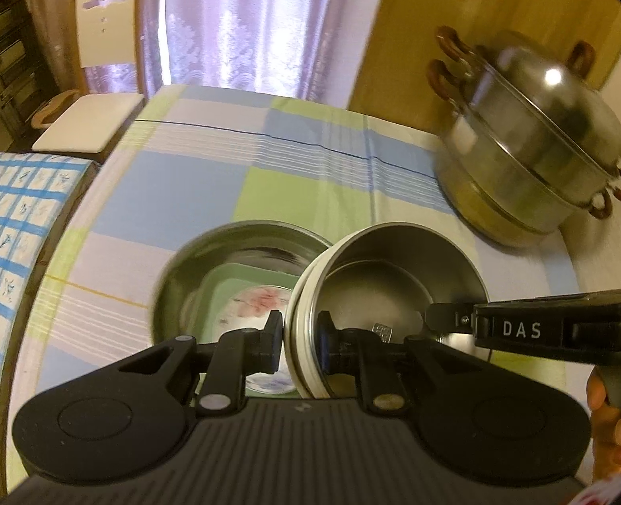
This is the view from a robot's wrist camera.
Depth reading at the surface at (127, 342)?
24.7 centimeters
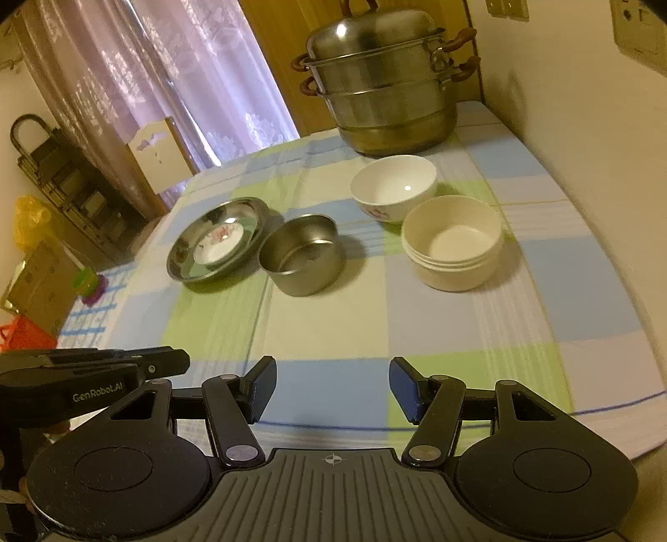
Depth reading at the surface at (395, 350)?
31.4 centimeters
